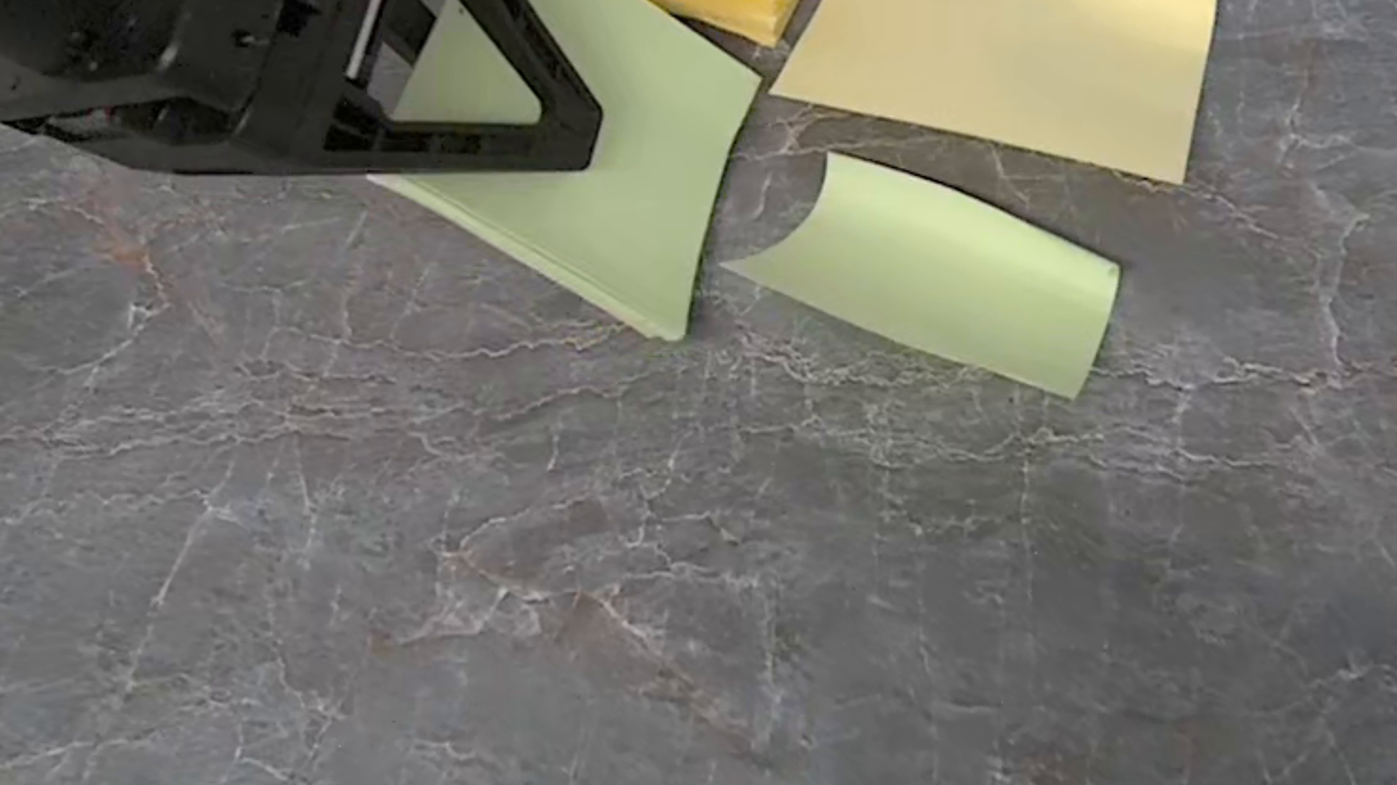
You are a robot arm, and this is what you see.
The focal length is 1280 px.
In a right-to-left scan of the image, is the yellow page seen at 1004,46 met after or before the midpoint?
before

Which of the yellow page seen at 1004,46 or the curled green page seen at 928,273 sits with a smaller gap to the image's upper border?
the yellow page

